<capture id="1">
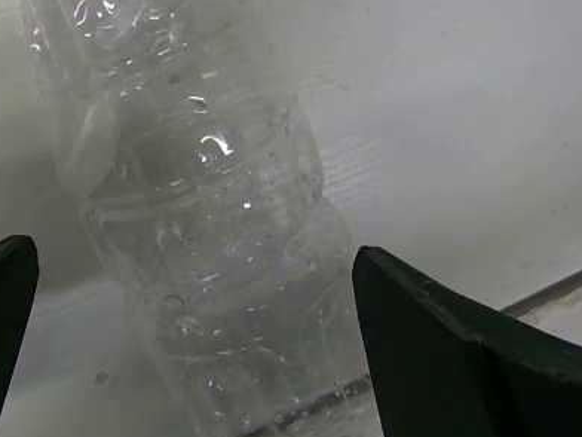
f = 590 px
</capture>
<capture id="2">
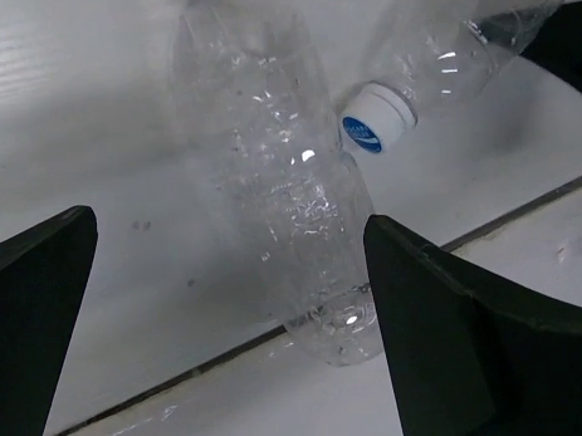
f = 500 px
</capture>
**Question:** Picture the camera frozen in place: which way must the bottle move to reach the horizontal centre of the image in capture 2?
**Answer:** Left.

